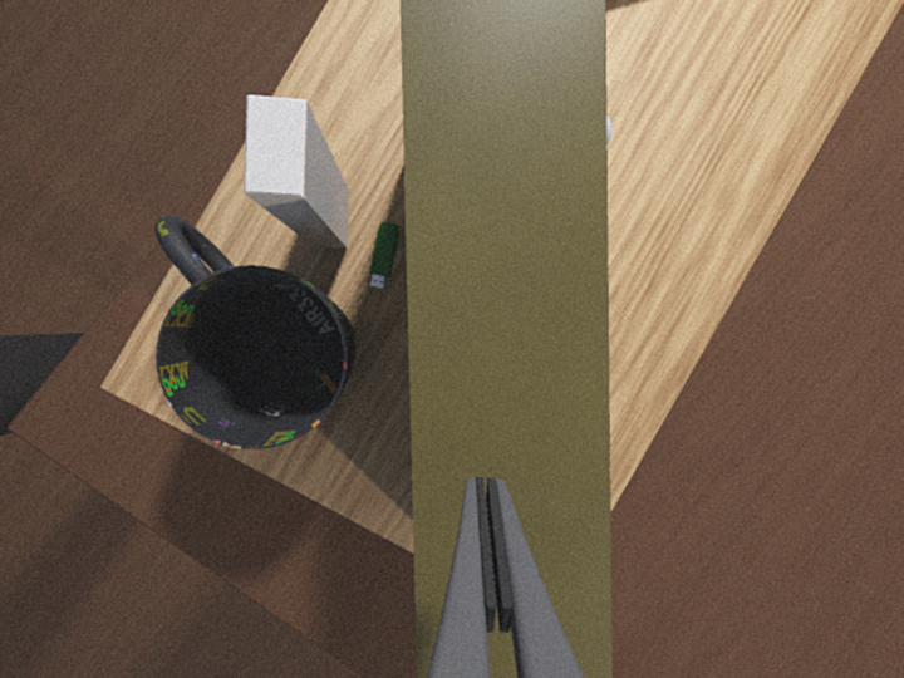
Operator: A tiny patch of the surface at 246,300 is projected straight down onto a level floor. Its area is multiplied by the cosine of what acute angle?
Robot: Around 85 degrees.
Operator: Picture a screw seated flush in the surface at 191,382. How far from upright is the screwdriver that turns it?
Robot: Around 87 degrees.
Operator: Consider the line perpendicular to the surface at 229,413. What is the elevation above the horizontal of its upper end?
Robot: Around 3 degrees.
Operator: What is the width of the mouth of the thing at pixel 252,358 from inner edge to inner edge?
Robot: Around 73 millimetres.
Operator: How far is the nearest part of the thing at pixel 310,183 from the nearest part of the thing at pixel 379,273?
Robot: Around 15 millimetres.
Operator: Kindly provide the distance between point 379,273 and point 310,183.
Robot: Around 98 millimetres.
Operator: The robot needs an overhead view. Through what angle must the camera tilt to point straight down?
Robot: Around 5 degrees.
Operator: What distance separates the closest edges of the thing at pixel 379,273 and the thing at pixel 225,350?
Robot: Around 21 millimetres.
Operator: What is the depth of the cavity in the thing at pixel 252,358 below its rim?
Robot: Around 68 millimetres.
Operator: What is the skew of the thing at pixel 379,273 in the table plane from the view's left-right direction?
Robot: Around 79 degrees.
